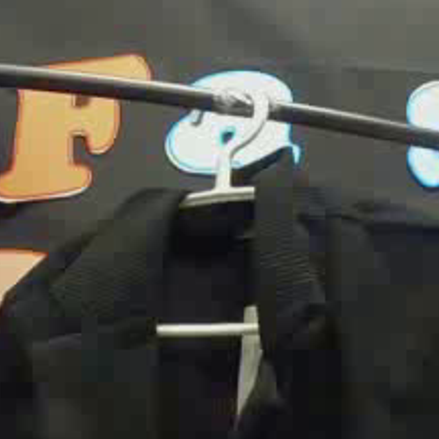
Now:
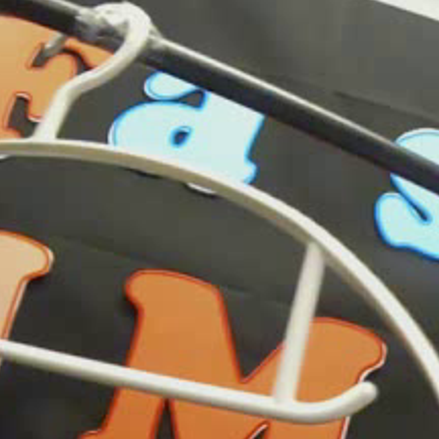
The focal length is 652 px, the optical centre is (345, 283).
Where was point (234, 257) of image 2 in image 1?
hidden
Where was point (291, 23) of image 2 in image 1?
[288, 17]
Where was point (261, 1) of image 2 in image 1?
[256, 3]
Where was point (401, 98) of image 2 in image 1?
[400, 60]
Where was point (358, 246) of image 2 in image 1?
[401, 195]
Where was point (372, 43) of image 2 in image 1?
[363, 20]
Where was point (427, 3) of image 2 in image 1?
out of view
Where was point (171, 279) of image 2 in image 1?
hidden
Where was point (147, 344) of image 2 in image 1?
hidden
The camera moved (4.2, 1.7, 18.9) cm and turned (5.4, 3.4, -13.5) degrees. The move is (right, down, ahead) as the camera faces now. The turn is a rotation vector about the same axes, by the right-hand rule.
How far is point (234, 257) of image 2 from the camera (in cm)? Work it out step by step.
Match in image 1: hidden, so can't triangulate
Depth by eye ≈ 96.0 cm
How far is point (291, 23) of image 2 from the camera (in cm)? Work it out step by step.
Match in image 1: (288, 17)
Lens distortion: too large to triangulate
Depth by eye ≈ 114.3 cm
